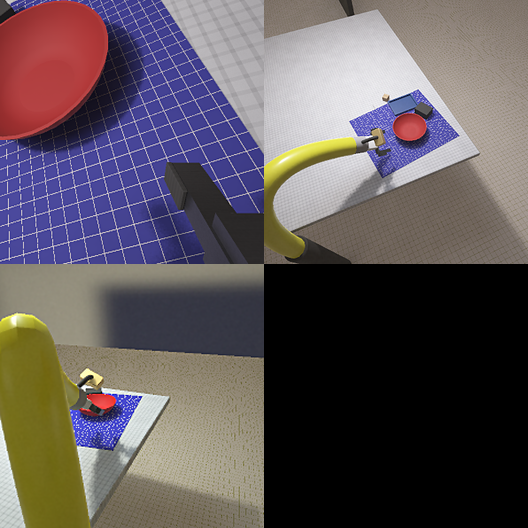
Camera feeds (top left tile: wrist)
Am I right that the bowl seen at x=33, y=71 is closer to the camera than the spot at x=117, y=245, or not?
Answer:
Nope.
the spot at x=88, y=2 further from lens than the spot at x=260, y=136
Answer:
Yep.
By how much does the camera's distance to the spot at x=121, y=63 exceed its distance to the spot at x=254, y=129? Roughly is fine. Tell me briefly.
Answer:
5 centimeters.
